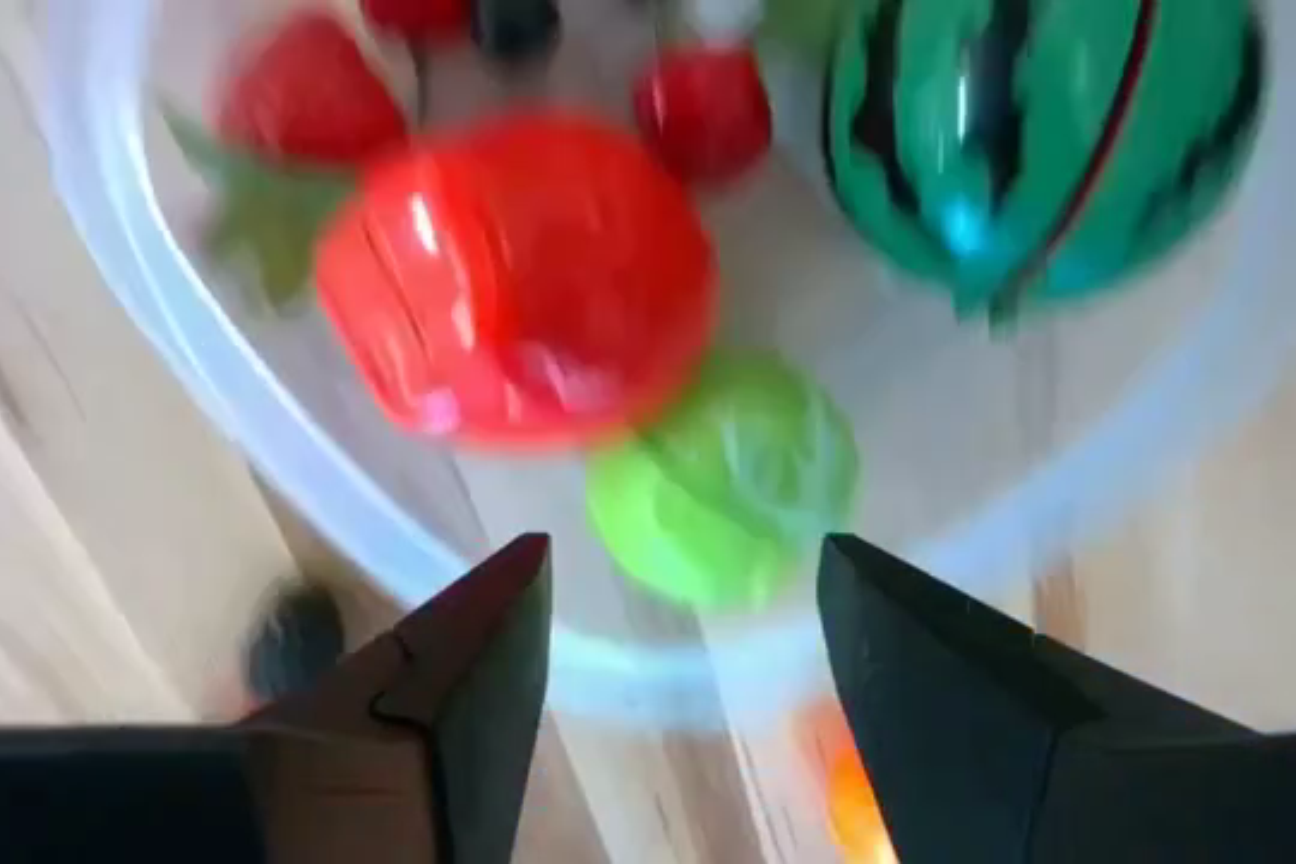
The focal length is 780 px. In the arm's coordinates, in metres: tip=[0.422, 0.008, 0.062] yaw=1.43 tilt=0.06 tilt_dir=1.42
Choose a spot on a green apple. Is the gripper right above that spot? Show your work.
Green apple: at (726, 476)
Going straight down, the gripper lands at: (676, 488)
Error right in the image ~ 0.009 m
Error up in the image ~ 0.002 m
Image right, in the arm's axes = (cos(yaw), sin(yaw)) = (cos(1.43), sin(1.43)) = (0.140, 0.990)
Image up, in the arm's axes = (-sin(yaw), cos(yaw)) = (-0.990, 0.140)
Move = error right * image right + error up * image up = 0.009 * (0.140, 0.990) + 0.002 * (-0.990, 0.140) = (-0.001, 0.009) m
Goal = tip + move = (0.422, 0.008) + (-0.001, 0.009) = (0.421, 0.017) m
Distance to move = sqrt((-0.001)**2 + 0.009**2) = 0.009 m
Lined up (within 0.02 m)? 0.009 < 0.02, so yes
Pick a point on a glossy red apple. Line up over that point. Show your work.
Glossy red apple: at (517, 284)
Going straight down, the gripper lands at: (676, 488)
Error right in the image ~ -0.025 m
Error up in the image ~ 0.040 m
Image right, in the arm's axes = (cos(yaw), sin(yaw)) = (cos(1.43), sin(1.43)) = (0.140, 0.990)
Image up, in the arm's axes = (-sin(yaw), cos(yaw)) = (-0.990, 0.140)
Move = error right * image right + error up * image up = -0.025 * (0.140, 0.990) + 0.040 * (-0.990, 0.140) = (-0.043, -0.019) m
Goal = tip + move = (0.422, 0.008) + (-0.043, -0.019) = (0.379, -0.011) m
Distance to move = sqrt((-0.043)**2 + (-0.019)**2) = 0.047 m
Lined up already (within 0.02 m)? 0.047 >= 0.02, so no
